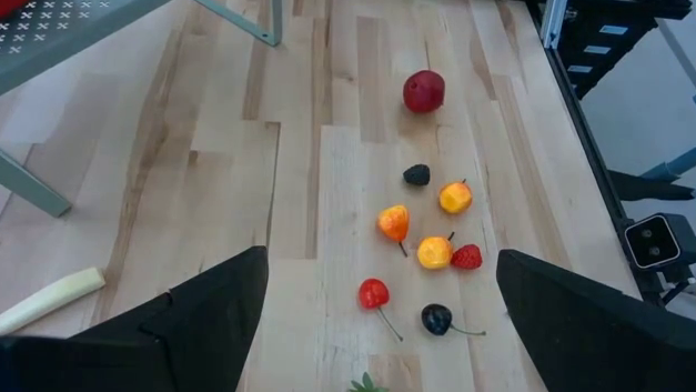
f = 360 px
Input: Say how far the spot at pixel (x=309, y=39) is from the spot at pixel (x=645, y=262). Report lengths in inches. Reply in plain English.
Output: About 17.5 inches.
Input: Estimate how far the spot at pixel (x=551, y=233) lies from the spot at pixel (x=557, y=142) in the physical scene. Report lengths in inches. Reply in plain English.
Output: About 5.0 inches apart.
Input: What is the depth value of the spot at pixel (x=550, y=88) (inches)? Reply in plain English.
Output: Around 18.7 inches.
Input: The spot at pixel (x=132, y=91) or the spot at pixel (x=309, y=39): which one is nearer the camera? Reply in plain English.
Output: It looks like the spot at pixel (x=132, y=91) is nearer.
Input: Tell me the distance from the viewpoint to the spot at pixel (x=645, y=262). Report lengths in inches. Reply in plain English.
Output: Around 13.4 inches.
